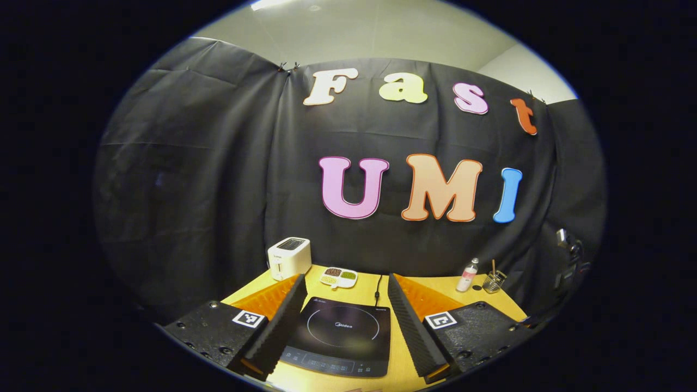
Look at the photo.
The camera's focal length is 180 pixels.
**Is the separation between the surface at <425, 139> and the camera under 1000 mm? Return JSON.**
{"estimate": true}

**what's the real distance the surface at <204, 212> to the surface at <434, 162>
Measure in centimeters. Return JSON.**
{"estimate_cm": 96}

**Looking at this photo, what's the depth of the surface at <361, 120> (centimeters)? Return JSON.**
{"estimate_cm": 68}

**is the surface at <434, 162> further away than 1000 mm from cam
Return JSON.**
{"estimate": false}

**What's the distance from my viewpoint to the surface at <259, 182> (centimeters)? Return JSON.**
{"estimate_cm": 77}

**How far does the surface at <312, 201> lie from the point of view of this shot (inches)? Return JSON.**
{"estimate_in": 30}

